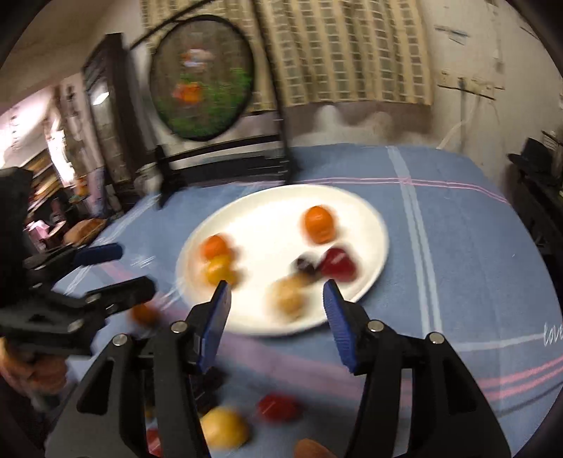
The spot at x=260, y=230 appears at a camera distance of 13 inches.
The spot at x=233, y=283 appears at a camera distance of 9 inches.
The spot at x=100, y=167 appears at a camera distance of 54 inches.
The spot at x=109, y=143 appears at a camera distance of 48 inches.
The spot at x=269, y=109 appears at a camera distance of 33 inches.
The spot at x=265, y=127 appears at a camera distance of 41 inches.
